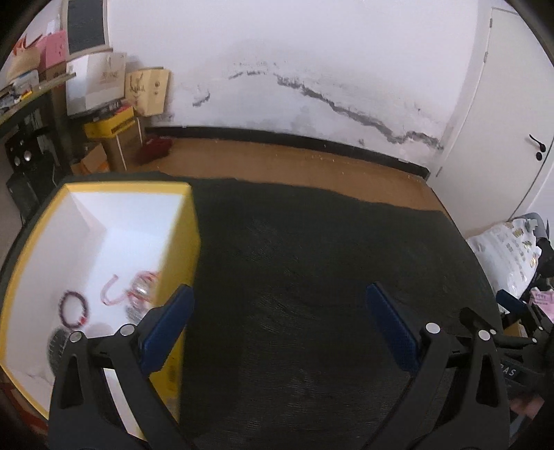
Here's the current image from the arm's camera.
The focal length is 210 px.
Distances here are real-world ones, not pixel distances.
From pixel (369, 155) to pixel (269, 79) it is 963mm.
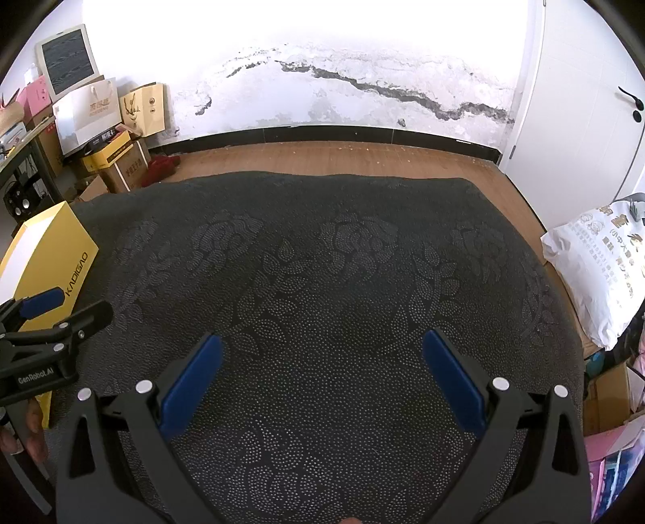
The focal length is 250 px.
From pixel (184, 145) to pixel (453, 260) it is 1757mm.
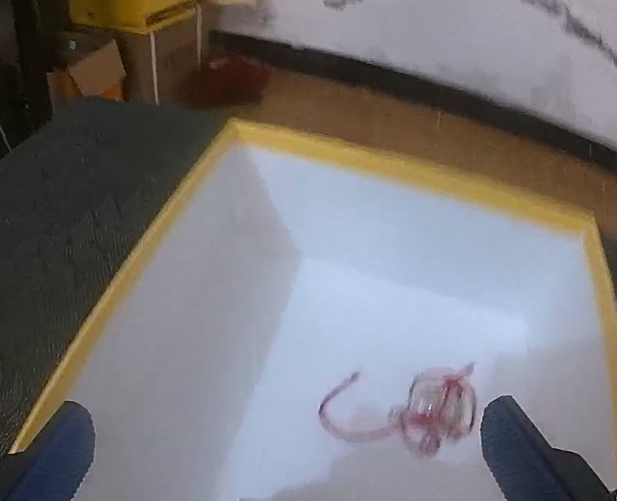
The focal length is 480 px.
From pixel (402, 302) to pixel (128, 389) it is 197mm.
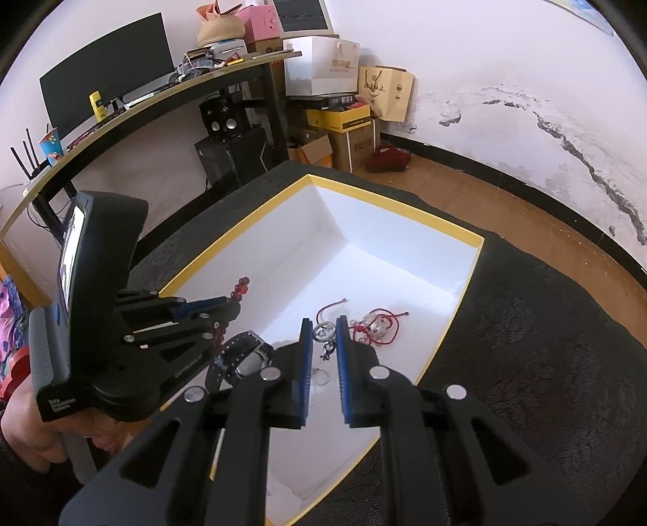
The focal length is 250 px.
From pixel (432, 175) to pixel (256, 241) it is 1320mm.
